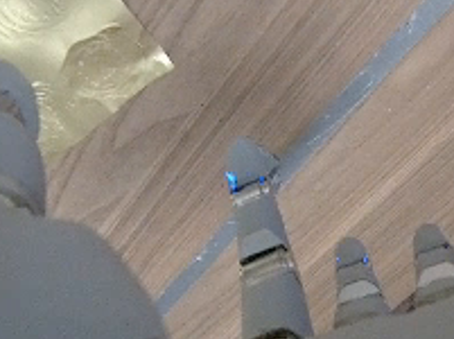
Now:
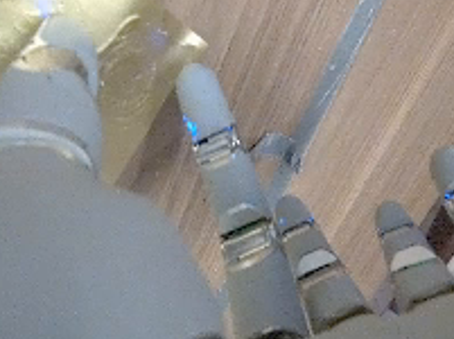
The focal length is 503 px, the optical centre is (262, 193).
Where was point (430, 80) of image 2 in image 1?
[421, 169]
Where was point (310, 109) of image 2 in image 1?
[301, 143]
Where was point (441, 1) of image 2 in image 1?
[440, 102]
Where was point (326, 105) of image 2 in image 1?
[316, 145]
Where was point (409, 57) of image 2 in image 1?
[403, 139]
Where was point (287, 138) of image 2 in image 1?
[276, 159]
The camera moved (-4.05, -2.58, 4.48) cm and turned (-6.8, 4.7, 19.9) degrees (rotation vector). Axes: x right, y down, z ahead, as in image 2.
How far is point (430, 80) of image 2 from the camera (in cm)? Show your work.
Same point in image 1: (421, 169)
Lens distortion: small, but non-square pixels can throw off triangulation
Estimated depth ~ 31.9 cm
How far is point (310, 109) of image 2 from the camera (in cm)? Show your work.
Same point in image 1: (301, 143)
Lens distortion: small, but non-square pixels can throw off triangulation
Estimated depth ~ 24.6 cm
